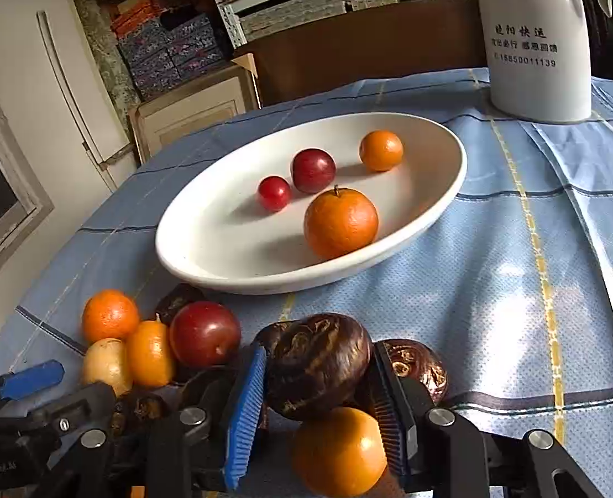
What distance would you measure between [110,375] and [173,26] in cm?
158.9

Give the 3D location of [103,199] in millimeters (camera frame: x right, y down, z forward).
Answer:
(-897, -229, 1306)

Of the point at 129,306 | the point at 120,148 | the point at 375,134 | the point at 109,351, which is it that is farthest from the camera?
the point at 120,148

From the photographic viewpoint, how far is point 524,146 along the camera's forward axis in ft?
0.898

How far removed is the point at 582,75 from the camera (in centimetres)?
25.1

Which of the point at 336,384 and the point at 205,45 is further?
the point at 205,45

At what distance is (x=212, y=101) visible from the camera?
120.8cm

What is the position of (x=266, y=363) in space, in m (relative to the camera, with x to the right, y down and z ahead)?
(-0.015, 0.041, 0.117)

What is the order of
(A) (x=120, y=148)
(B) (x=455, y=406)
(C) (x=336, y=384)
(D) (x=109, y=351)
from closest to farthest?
(C) (x=336, y=384) → (B) (x=455, y=406) → (D) (x=109, y=351) → (A) (x=120, y=148)

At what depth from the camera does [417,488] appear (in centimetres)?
6.2

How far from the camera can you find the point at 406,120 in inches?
11.99

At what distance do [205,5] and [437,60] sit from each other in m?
0.987

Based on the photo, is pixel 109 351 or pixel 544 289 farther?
pixel 109 351

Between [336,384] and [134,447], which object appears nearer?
[134,447]

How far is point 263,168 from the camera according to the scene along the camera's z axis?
36.0cm

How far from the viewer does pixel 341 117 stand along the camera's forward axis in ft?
1.169

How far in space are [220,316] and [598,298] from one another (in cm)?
21.3

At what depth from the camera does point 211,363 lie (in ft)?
0.562

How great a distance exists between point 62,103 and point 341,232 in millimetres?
1493

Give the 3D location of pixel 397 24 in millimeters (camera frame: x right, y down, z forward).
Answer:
(291, -751, 925)

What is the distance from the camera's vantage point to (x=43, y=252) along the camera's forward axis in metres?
1.030

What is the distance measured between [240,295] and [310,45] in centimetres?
110.9

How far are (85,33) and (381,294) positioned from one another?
1.704 metres
